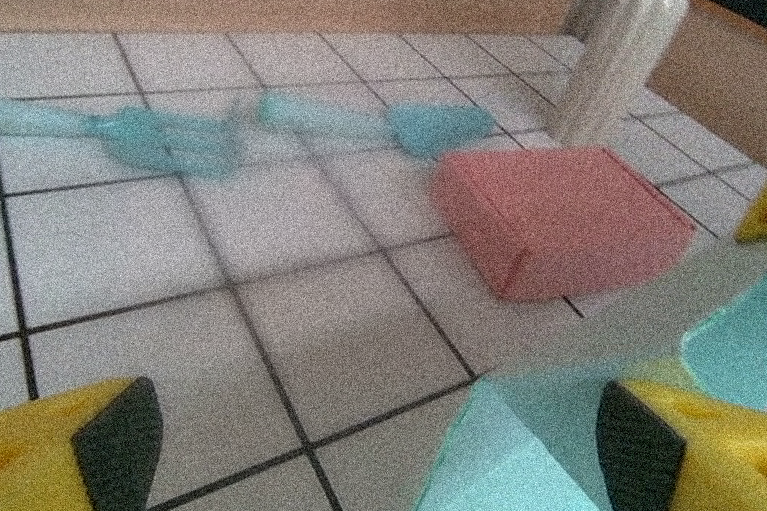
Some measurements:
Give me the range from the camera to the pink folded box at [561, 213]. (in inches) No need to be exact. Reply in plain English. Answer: The camera sees the pink folded box at [561, 213] at a depth of 15 inches.
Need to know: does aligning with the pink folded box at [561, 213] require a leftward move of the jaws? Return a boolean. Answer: False
